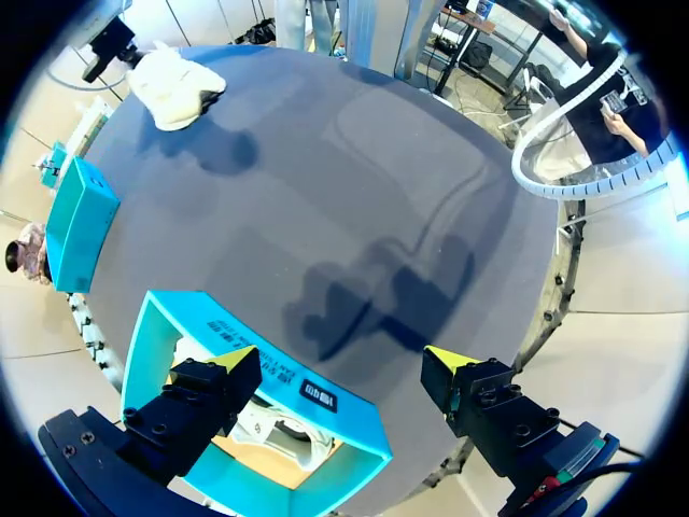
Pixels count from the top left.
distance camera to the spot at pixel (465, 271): 37 cm
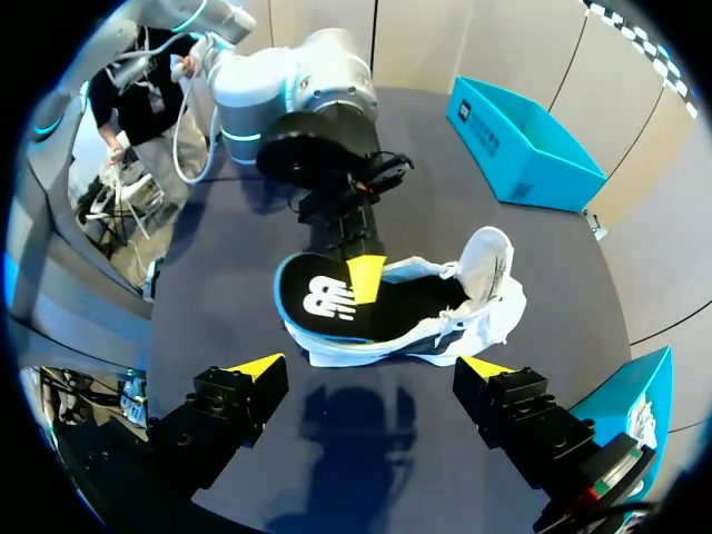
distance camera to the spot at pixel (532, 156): 29 cm
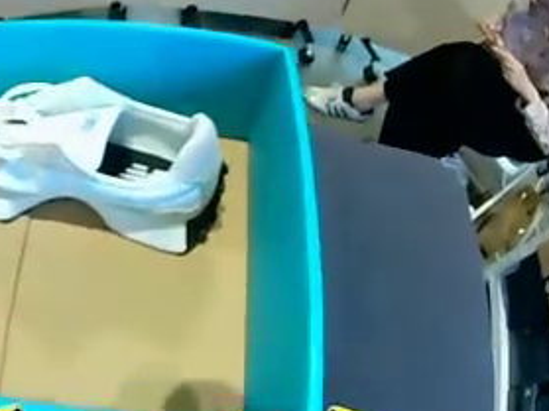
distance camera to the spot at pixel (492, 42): 99 cm
